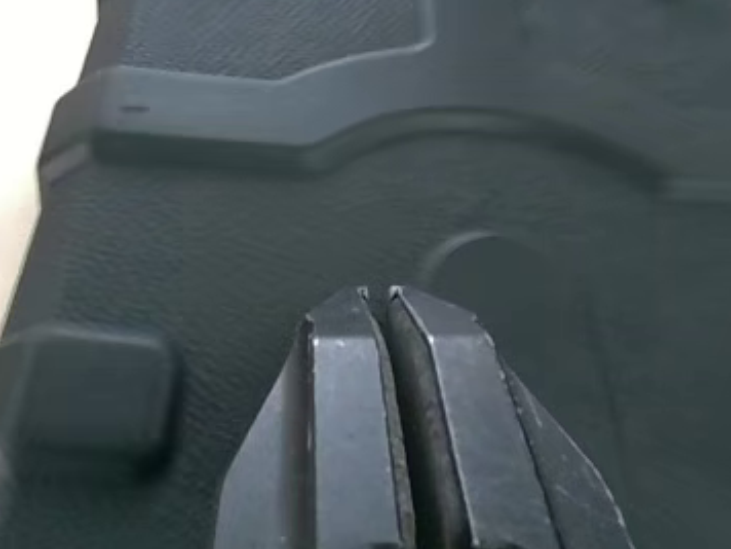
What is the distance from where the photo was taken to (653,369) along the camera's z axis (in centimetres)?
11.1

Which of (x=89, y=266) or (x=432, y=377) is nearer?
(x=432, y=377)

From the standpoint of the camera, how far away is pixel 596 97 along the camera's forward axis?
5.53 inches

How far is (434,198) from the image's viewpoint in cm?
12.2

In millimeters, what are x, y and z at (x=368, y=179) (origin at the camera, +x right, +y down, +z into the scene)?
(0, -14, 122)

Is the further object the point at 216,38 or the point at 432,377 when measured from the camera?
the point at 216,38

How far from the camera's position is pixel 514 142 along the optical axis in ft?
0.429

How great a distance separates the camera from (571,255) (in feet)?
0.396

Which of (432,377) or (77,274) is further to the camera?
(77,274)

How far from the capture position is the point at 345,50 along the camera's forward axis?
13.7cm

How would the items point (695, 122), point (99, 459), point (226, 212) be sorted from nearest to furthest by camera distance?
point (99, 459)
point (226, 212)
point (695, 122)

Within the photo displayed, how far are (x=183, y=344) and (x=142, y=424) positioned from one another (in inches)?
0.51

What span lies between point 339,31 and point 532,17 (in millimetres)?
38

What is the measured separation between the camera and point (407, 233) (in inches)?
4.64

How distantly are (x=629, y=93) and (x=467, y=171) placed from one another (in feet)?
0.126

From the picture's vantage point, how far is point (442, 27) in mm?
145

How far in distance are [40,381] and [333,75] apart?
0.068 metres

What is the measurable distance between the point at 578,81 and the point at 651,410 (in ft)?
0.204

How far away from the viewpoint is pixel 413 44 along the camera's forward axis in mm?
141

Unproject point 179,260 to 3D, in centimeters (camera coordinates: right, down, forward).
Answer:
(-2.5, -0.2, 10.9)

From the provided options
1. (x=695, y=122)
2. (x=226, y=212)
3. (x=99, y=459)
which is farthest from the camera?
(x=695, y=122)

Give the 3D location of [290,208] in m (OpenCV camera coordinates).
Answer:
(-0.011, -0.010, 0.117)

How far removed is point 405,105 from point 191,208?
0.039 metres
